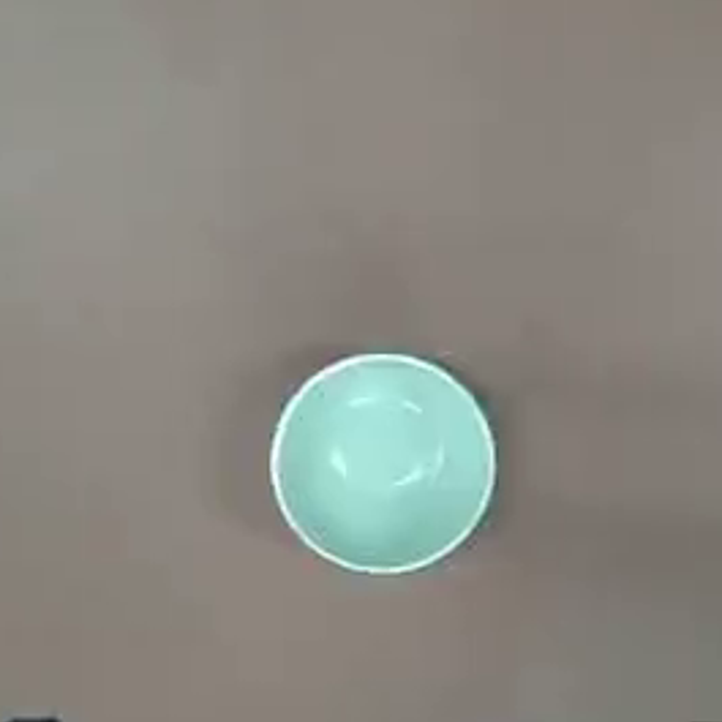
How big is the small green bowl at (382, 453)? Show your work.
True size ~ 12.4 cm
Edge pixels: (271, 464), (494, 464)
Size in the image = 494 - 271 = 223 px
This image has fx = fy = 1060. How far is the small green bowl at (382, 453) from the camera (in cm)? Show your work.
Distance = focal length * true size / size in the image = 1060 * 12.4 / 223 = 58.9 cm
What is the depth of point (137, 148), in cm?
59.4
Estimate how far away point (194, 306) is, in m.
0.61
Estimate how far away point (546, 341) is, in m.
0.62
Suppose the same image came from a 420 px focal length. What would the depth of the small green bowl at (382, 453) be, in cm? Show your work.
Distance = focal length * true size / size in the image = 420 * 12.4 / 223 = 23.4 cm
